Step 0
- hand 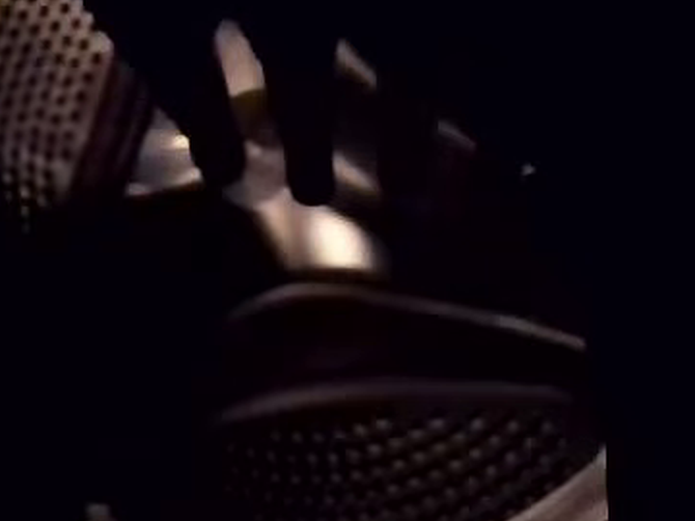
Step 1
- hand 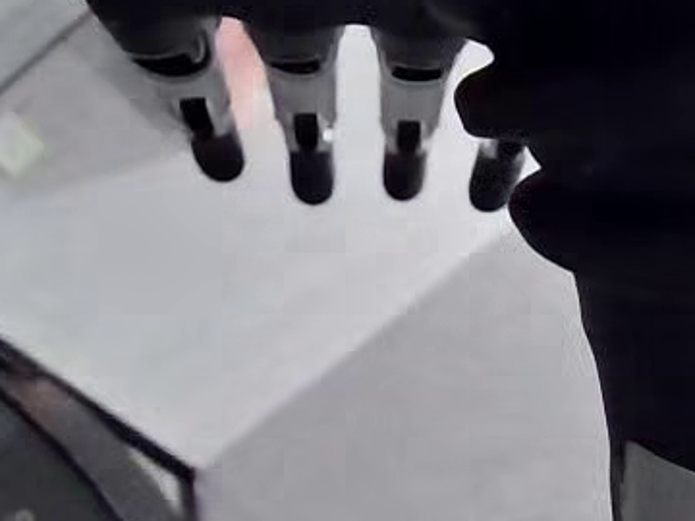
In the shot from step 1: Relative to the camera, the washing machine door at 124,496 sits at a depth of 18.6 centimetres.
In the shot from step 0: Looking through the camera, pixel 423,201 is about 18.4 centimetres away.
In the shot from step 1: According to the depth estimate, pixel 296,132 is 16.4 centimetres from the camera.
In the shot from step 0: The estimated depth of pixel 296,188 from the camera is 19.0 centimetres.
